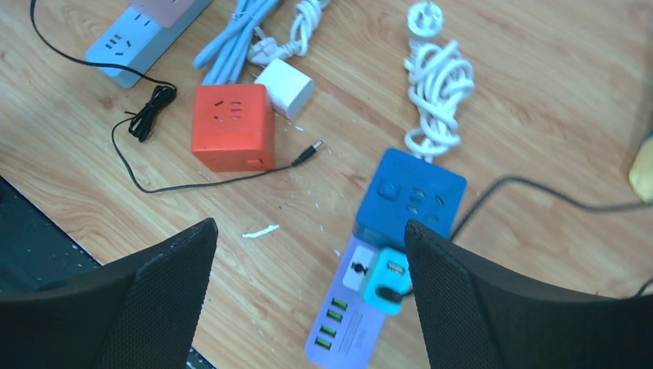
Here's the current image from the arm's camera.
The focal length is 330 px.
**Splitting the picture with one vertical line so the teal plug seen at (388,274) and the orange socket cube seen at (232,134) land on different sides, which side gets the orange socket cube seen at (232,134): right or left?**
left

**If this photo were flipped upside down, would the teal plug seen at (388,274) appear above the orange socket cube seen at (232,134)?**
yes

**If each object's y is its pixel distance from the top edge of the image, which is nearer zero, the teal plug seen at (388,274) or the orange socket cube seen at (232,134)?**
the orange socket cube

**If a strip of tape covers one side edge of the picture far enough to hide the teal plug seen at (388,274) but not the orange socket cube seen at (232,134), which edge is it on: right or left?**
right

